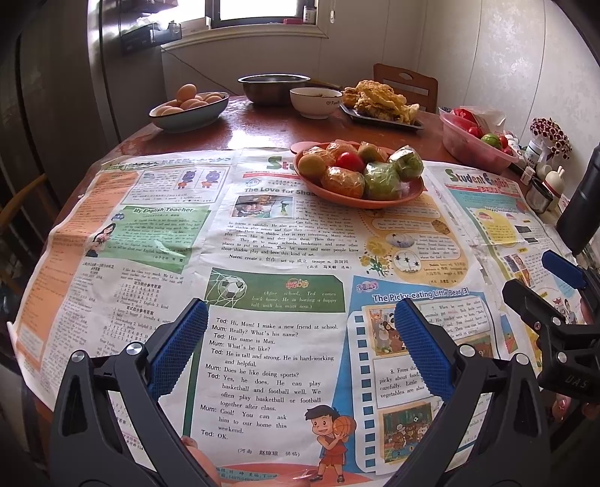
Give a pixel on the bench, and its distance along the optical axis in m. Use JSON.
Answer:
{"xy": [259, 131], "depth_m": 0.386}

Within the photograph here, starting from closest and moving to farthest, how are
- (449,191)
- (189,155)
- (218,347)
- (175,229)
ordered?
(218,347) → (175,229) → (449,191) → (189,155)

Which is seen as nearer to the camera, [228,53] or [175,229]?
[175,229]

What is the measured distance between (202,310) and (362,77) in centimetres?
148.5

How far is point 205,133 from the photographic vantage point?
38.3 centimetres

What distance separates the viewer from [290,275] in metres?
0.181

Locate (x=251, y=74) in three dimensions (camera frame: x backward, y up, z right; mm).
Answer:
(-1015, 907, -263)

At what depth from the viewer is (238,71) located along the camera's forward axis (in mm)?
986

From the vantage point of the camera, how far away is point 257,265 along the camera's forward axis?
7.33 inches

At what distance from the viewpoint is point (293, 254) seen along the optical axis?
19.7cm

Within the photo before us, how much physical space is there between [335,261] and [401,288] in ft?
0.200

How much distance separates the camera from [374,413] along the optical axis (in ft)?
0.359

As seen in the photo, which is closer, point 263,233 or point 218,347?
point 218,347

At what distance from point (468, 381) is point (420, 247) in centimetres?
17.9

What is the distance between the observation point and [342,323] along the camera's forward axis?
15.5 centimetres

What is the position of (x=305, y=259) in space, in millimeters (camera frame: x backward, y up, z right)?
(-193, -16, 5)

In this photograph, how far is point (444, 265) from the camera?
0.634 ft

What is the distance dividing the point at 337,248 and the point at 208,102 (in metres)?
0.424
